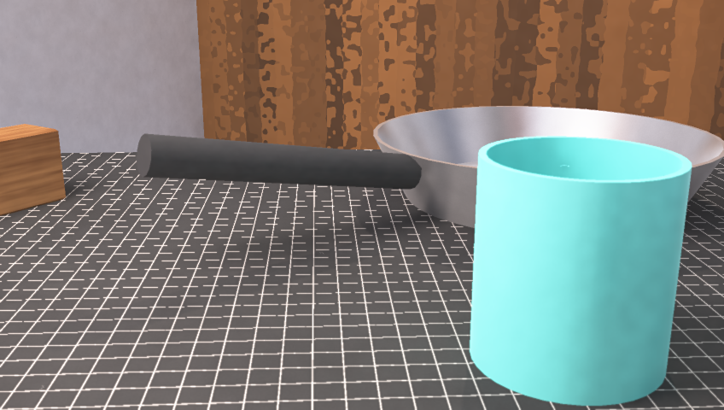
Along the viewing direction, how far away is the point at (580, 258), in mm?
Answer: About 270 millimeters.
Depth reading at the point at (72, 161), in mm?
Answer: About 657 millimeters.
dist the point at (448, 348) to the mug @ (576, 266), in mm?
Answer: About 80 millimeters.
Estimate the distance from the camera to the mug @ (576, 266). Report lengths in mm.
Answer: About 271 millimeters.
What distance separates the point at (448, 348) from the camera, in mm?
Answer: About 329 millimeters.
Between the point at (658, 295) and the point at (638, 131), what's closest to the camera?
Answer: The point at (658, 295).
